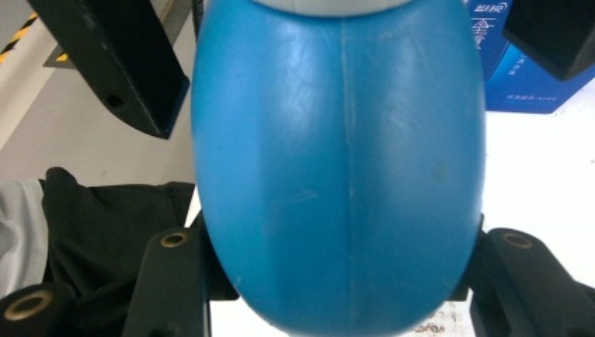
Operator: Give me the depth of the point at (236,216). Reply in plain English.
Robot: The point at (236,216) has a depth from the camera of 62 mm.
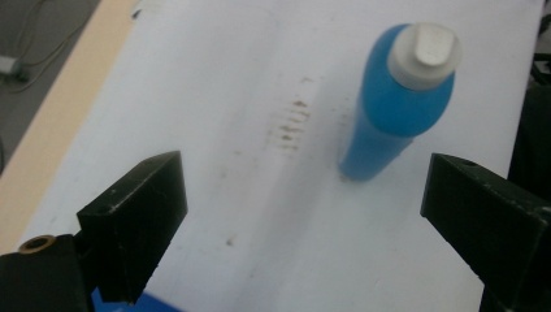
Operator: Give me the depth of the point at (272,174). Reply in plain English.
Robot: The point at (272,174) has a depth from the camera of 325 mm.
